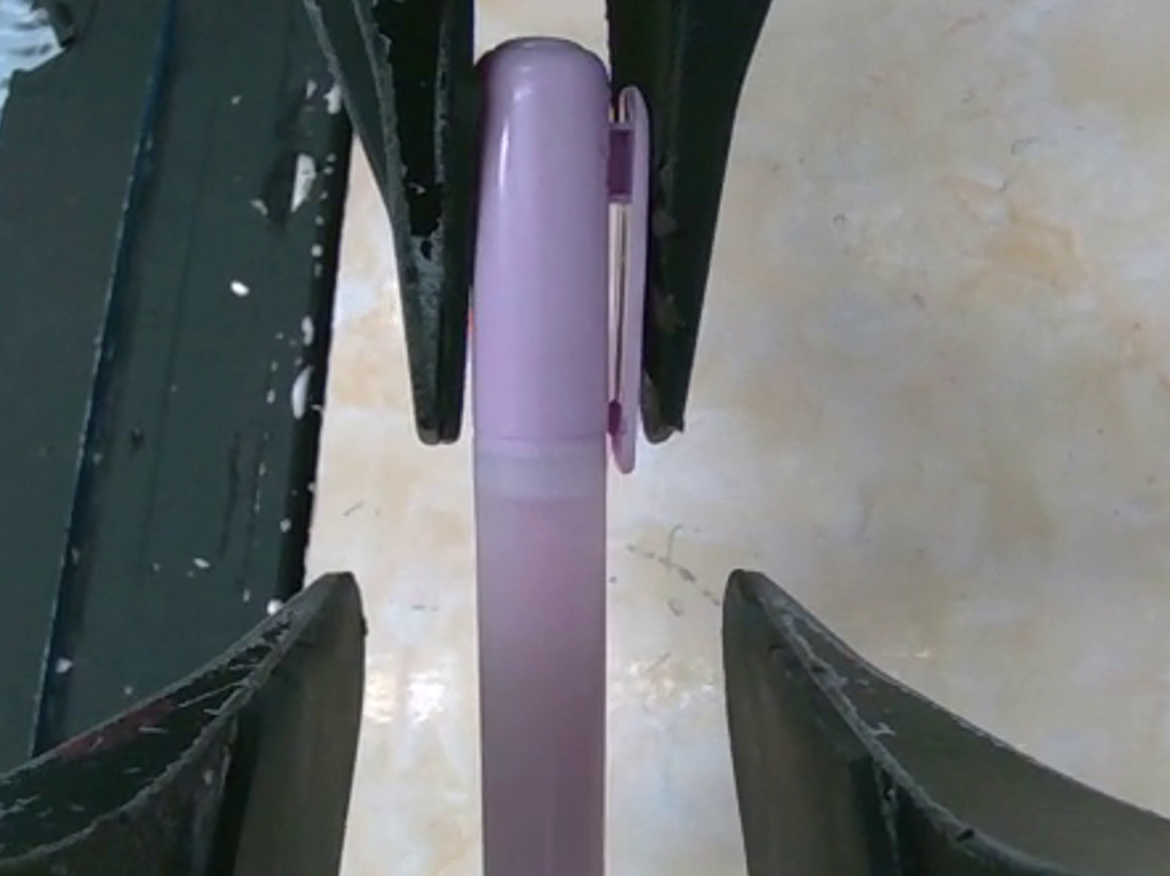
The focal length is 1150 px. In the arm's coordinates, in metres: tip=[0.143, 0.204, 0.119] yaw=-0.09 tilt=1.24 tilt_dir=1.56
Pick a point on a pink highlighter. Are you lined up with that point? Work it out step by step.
Pink highlighter: at (562, 138)
Where the gripper would land if lowered vertically: (544, 602)
Gap right in the picture ≈ 0.014 m
Gap up in the picture ≈ 0.033 m
Picture right, in the arm's axes = (cos(yaw), sin(yaw)) = (cos(-0.09), sin(-0.09)) = (0.996, -0.090)
Picture up, in the arm's axes = (-sin(yaw), cos(yaw)) = (0.090, 0.996)
Move = gap right · picture right + gap up · picture up = 0.014 · (0.996, -0.090) + 0.033 · (0.090, 0.996) = (0.017, 0.032) m
New position = tip + move = (0.143, 0.204) + (0.017, 0.032) = (0.160, 0.236) m
Length of the move = √(0.017² + 0.032²) = 0.036 m
Lined up (within 0.02 m)? 0.036 ≥ 0.02, so no
